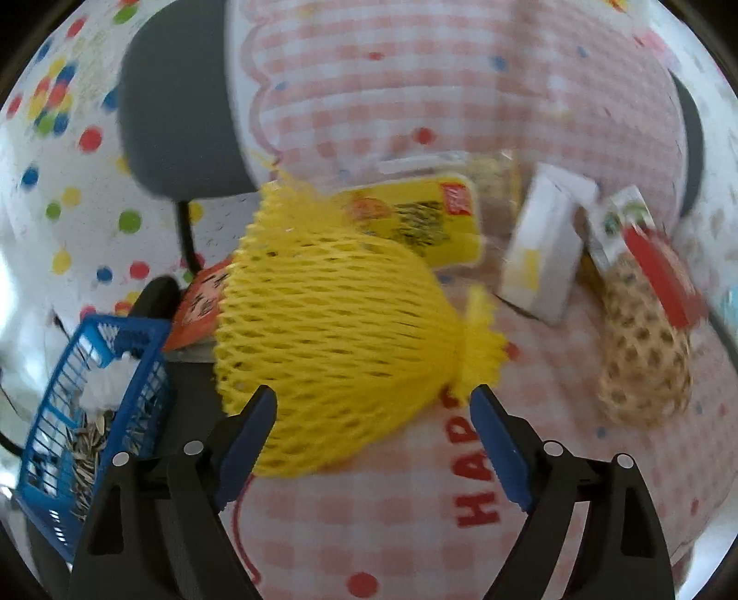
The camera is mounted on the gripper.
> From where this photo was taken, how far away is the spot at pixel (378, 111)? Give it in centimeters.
18.6 cm
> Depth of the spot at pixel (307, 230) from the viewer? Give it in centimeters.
17.9 cm
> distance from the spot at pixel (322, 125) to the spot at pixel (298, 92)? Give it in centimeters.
3.8 cm
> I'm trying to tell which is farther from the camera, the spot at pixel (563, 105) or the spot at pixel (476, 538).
The spot at pixel (563, 105)
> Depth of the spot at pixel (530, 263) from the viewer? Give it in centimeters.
20.4 cm
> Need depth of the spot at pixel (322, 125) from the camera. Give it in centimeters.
19.6 cm
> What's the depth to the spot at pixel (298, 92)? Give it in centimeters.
17.5 cm
